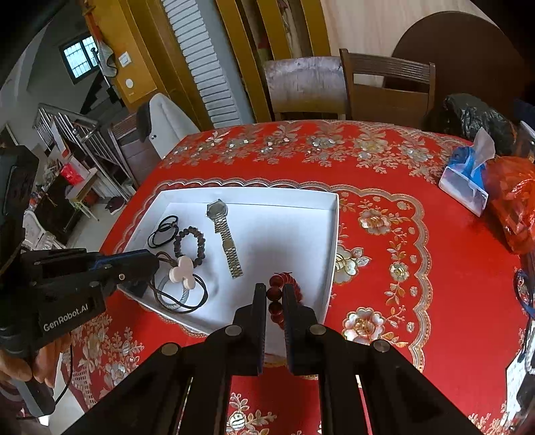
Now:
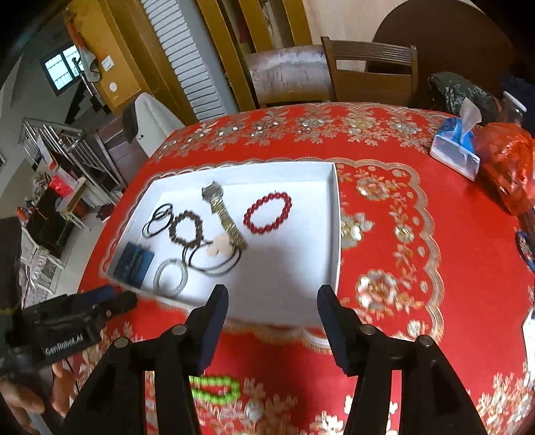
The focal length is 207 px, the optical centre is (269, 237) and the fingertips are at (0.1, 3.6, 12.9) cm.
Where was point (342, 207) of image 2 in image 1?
[340, 239]
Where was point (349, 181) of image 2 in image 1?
[352, 211]
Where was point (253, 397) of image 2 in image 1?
[237, 410]
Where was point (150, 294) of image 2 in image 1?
[151, 305]
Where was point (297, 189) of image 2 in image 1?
[299, 215]
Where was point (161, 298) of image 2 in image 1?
[161, 310]
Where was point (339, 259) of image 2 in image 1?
[329, 293]
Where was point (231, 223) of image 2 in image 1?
[231, 247]
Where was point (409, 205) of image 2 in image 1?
[409, 241]
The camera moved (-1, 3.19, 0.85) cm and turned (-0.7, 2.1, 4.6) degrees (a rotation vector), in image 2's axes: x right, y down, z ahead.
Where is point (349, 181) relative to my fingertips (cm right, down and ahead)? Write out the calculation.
Match in image 1: (352, 211)
Lens distortion: too large to triangulate
Depth by eye ≈ 27.9 cm
Right of the camera ≈ 11.6 cm
Down from the camera ≈ -8.3 cm
Offset = (right, down, depth) - fingertips = (11.6, -8.3, 27.9) - (0.1, 3.6, 12.9) = (11.5, -11.9, 15.0) cm
Is that point where the fingertips would close? no
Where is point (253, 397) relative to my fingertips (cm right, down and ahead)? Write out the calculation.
Match in image 1: (237, 410)
Lens distortion: too large to triangulate
Depth by eye ≈ 16.2 cm
Right of the camera ≈ -1.7 cm
Down from the camera ≈ 16.1 cm
Offset = (right, down, depth) - fingertips = (-1.7, 16.1, 16.2) - (0.1, 3.6, 12.9) = (-1.8, 12.5, 3.3) cm
Is that point where the fingertips would close? no
